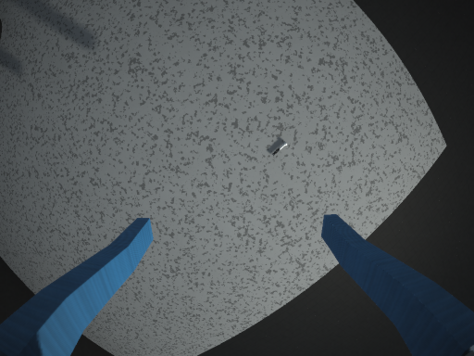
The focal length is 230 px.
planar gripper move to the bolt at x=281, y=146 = Right 42 mm and up 29 mm.
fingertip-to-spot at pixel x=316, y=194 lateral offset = Right 81 mm.
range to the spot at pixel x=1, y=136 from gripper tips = 345 mm.
